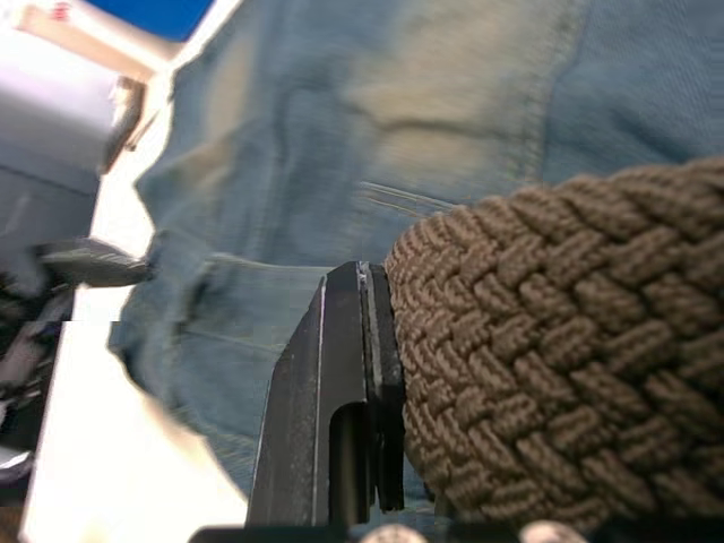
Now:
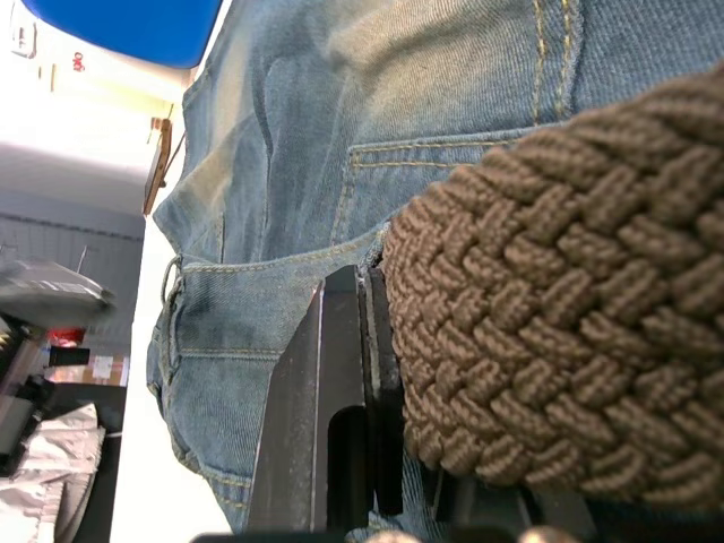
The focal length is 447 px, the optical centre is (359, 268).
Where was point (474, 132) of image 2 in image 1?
hidden
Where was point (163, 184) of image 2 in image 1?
[130, 148]
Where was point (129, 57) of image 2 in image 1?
[115, 18]
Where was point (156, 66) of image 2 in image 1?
[142, 32]
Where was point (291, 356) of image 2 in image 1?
on the gripper
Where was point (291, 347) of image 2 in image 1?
on the gripper
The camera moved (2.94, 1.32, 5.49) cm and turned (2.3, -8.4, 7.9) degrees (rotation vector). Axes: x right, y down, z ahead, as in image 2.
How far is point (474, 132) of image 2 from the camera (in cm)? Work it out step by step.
Same point in image 1: hidden, so can't triangulate
Depth ≈ 11.5 cm
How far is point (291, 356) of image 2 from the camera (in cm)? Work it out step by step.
Same point in image 1: it moves with the camera, so can't triangulate
Depth ≈ 7.1 cm
